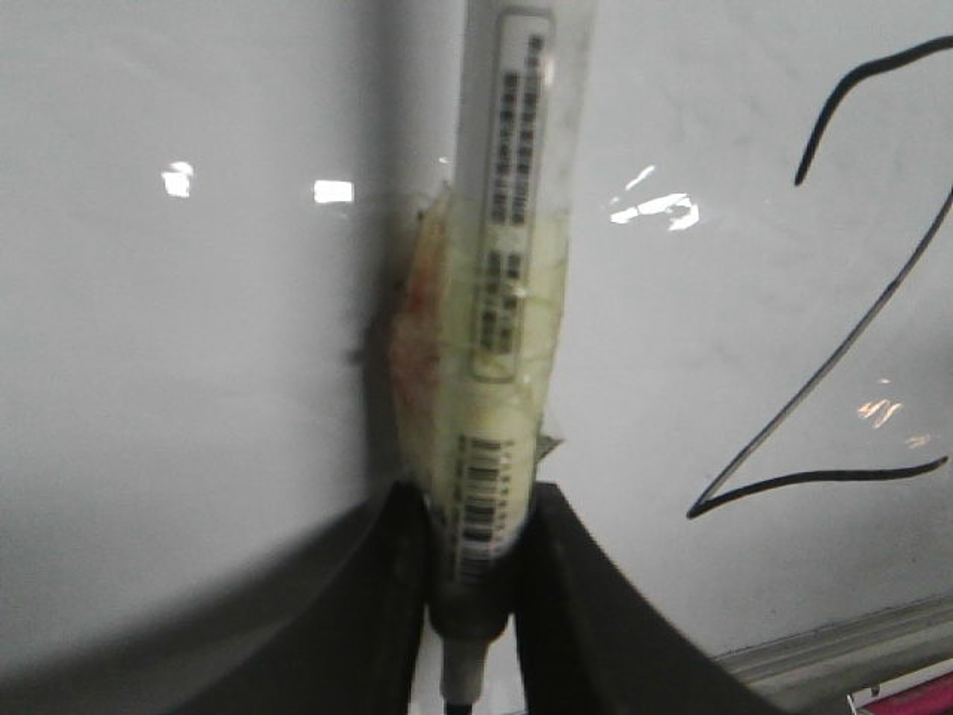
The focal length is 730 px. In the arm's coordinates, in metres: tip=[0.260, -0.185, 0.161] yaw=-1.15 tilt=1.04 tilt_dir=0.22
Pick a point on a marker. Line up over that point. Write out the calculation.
Marker: pixel (499, 374)
Going straight down, the gripper lands at: (474, 536)
Gap right in the picture ≈ -0.012 m (as if seen from straight overhead; perspective puts the point's pixel right of the landing spot)
Gap up in the picture ≈ 0.005 m
Picture right, in the arm's axes = (cos(yaw), sin(yaw)) = (cos(-1.15), sin(-1.15)) = (0.408, -0.913)
Picture up, in the arm's axes = (-sin(yaw), cos(yaw)) = (0.913, 0.408)
Move = gap right × picture right + gap up × picture up = -0.012 × (0.408, -0.913) + 0.005 × (0.913, 0.408) = (0.000, 0.013) m
New position = tip + move = (0.260, -0.185) + (0.000, 0.013) = (0.260, -0.172) m
Distance to move = √(0.000² + 0.013²) = 0.013 m
Lined up before moving (within 0.02 m)? 0.013 < 0.02, so yes
